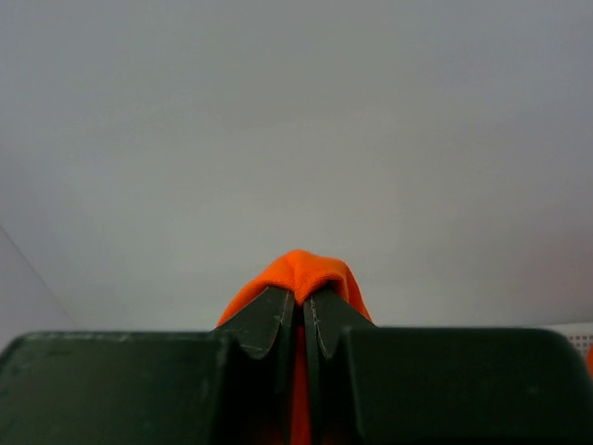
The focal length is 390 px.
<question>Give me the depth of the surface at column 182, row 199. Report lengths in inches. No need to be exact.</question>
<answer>Estimated at 26in.</answer>
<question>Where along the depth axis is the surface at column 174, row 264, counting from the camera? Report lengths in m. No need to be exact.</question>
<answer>About 0.75m.</answer>
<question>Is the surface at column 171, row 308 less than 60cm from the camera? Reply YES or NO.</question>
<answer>NO</answer>
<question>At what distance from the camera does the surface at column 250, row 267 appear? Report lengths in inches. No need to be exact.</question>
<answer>Approximately 29in.</answer>
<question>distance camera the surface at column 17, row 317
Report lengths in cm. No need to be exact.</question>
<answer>About 77cm from the camera.</answer>
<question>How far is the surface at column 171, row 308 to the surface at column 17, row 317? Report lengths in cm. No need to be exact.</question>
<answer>Somewhere around 30cm.</answer>
